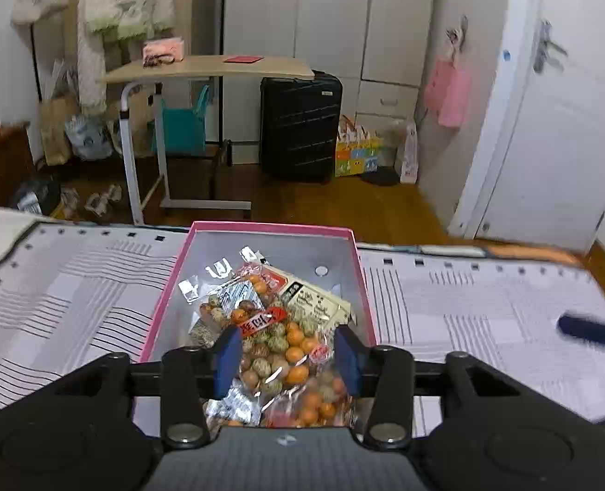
Camera-to-point x=8, y=227 range? No need to be exact. Answer: 0.5 metres.
Depth to point x=195, y=119, please. No need to be exact. Answer: 1.4 metres.
From the camera, how far is point x=322, y=118? No need to be exact. Answer: 1.5 metres.
Work out whether point x=328, y=237 or point x=555, y=101 is the more distant one. Answer: Point x=555, y=101.
What is the direct line distance between point x=394, y=86 and point x=328, y=237? No need to be exact. Answer: 1.5 metres.
What's the depth to point x=394, y=86? No need to be exact. Answer: 1.7 metres.
